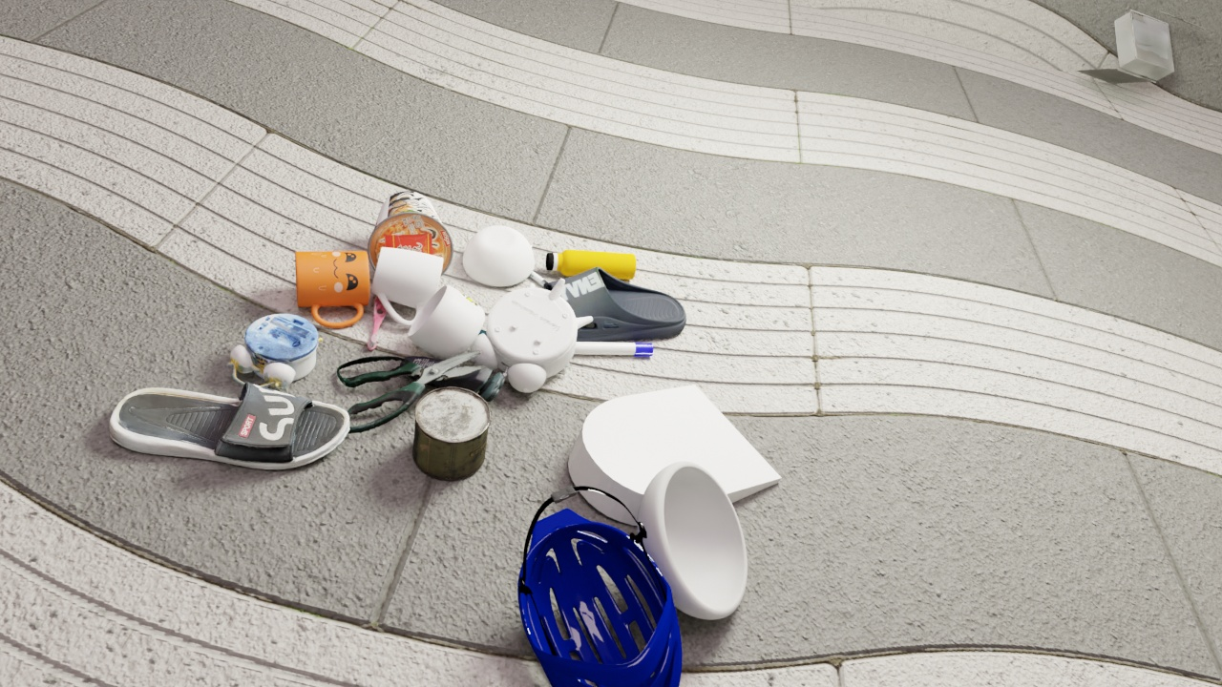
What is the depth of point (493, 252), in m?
1.35
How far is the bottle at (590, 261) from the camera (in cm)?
142.2
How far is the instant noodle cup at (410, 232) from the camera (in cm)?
133.4
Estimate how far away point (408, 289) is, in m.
1.21
